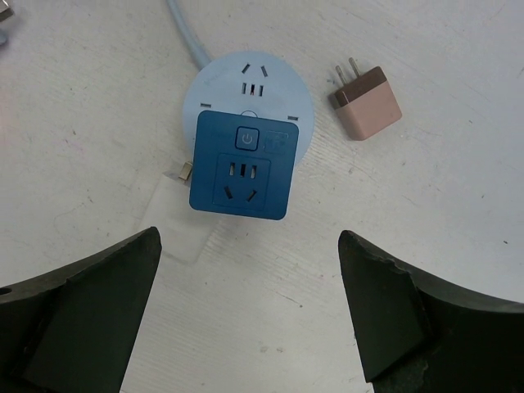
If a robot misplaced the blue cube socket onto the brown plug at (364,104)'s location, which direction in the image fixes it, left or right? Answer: left
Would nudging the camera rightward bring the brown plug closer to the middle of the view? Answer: yes
